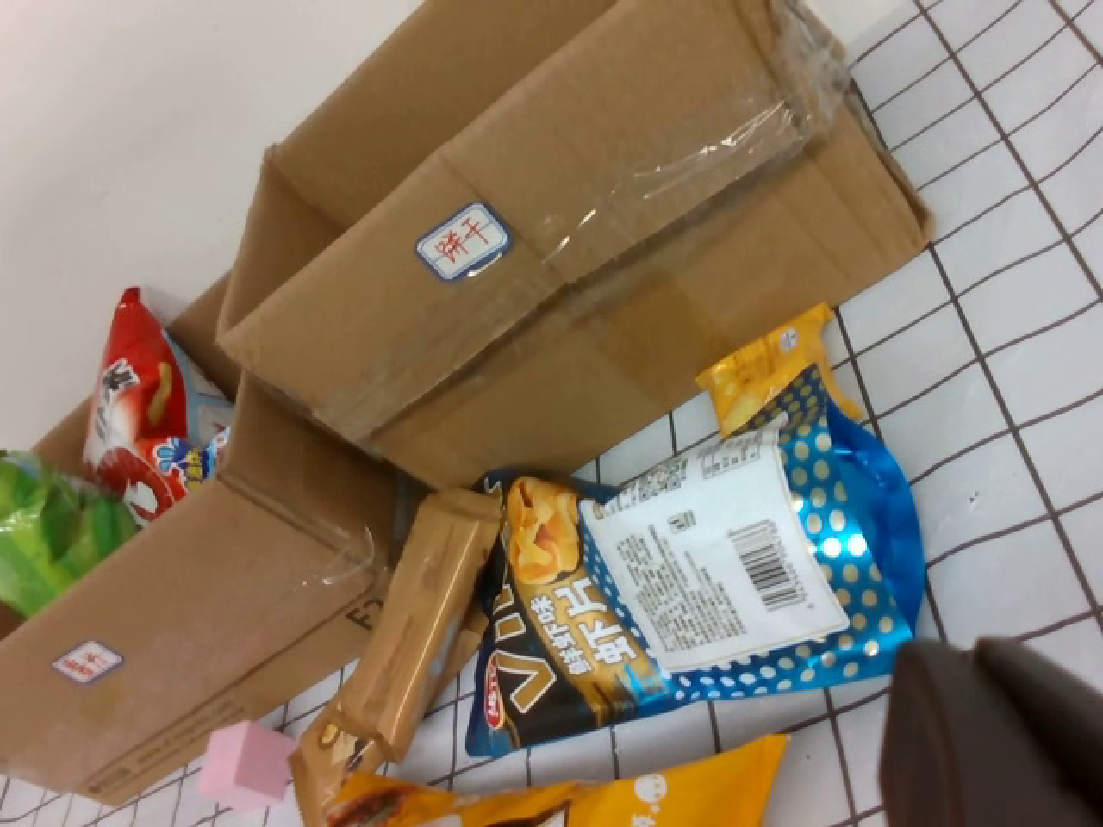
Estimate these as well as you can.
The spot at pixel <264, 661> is 37 mm above the table.
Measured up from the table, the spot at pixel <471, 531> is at 47 mm.
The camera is 329 mm above the table.
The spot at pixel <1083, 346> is 0 mm above the table.
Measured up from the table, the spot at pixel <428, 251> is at 159 mm.
